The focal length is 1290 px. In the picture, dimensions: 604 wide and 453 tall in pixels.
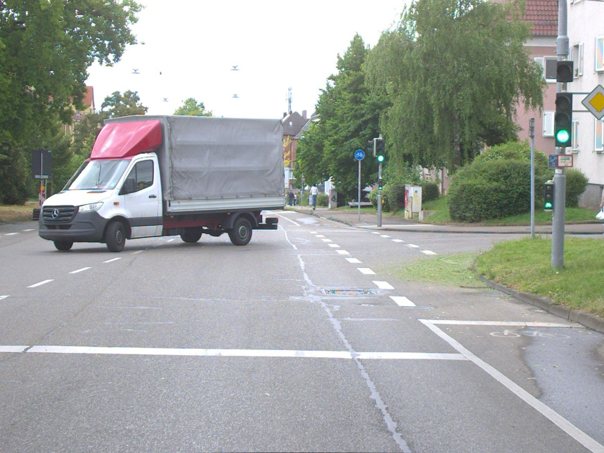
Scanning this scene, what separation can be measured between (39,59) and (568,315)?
115 ft

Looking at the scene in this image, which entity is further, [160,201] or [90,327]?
[160,201]

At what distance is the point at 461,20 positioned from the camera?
176 feet

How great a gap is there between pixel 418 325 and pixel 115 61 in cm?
3809

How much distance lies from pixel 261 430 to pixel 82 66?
48.2 metres

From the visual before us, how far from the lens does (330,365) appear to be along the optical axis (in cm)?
1182

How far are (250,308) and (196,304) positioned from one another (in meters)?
0.80

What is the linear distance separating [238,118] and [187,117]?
176 cm

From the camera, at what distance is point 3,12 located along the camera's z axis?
1858 inches

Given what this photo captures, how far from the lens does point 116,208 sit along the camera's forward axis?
29225mm

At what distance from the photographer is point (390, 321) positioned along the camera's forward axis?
52.3 ft

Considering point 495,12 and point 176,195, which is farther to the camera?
point 495,12

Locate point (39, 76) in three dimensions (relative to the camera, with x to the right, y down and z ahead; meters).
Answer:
(-9.84, -5.57, 48.42)

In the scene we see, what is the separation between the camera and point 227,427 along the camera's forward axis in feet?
28.1

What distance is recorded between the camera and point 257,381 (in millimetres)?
10701

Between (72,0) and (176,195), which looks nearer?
(176,195)

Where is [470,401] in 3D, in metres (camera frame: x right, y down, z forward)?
(1.28, 1.32, 9.86)

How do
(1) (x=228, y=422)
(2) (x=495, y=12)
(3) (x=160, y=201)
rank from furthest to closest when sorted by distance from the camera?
(2) (x=495, y=12) → (3) (x=160, y=201) → (1) (x=228, y=422)

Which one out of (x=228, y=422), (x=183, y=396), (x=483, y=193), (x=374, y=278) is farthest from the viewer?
(x=483, y=193)

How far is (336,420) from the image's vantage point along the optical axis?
29.3 feet

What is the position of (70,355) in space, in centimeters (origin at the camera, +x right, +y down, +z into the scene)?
(-215, 119, 1199)

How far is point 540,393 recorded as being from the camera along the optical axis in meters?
10.4

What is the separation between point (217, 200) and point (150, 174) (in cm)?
184
